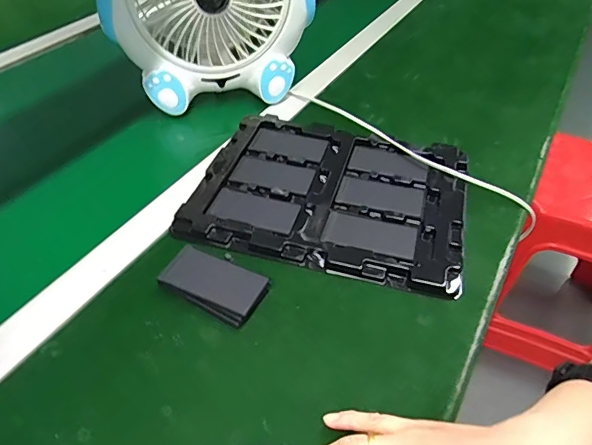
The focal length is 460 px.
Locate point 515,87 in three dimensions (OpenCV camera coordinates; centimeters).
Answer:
(35.0, -21.6, 73.4)

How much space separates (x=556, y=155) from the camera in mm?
1066

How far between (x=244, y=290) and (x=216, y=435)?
116 mm

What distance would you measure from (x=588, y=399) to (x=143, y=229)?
1.278 feet

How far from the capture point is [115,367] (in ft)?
1.16

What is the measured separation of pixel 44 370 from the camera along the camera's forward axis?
35.1cm

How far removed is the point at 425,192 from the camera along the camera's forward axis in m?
0.50

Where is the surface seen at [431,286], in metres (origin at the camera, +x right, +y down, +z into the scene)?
(0.116, 0.055, 0.396)

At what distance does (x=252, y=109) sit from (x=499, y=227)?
369mm

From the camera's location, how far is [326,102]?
625 millimetres

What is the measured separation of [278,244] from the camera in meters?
0.43

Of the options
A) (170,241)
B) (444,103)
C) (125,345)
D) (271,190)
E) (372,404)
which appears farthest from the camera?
(444,103)

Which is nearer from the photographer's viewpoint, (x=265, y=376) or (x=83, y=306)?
(x=265, y=376)

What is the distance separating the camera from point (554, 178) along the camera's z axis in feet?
3.21

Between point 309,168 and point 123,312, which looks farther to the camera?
point 309,168

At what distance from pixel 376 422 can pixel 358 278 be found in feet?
0.45

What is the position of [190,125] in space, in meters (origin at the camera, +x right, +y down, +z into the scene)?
(-0.149, -0.137, 0.649)

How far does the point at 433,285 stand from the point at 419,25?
78.2 centimetres

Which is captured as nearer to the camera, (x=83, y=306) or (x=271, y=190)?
(x=83, y=306)

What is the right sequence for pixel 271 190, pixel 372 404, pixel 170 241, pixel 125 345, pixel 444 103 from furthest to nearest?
pixel 444 103
pixel 271 190
pixel 170 241
pixel 125 345
pixel 372 404

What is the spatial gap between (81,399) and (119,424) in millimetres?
37

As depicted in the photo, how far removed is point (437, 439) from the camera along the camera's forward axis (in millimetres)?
277

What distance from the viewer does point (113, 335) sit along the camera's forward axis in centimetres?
37.3
